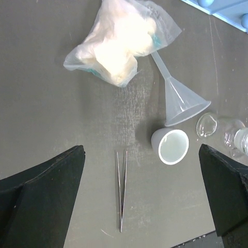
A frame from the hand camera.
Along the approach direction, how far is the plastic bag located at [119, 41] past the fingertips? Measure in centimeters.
Roughly 10.8 cm ahead of the tips.
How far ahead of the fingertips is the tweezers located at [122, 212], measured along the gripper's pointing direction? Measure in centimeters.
0.8 cm.
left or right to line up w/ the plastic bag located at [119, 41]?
Left, I think.
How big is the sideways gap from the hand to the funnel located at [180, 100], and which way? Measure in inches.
It comes to 1.9 in right.
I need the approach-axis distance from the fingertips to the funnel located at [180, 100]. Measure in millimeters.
About 98 mm along the axis.
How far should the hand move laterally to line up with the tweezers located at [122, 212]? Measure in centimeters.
Just about 2.6 cm left.
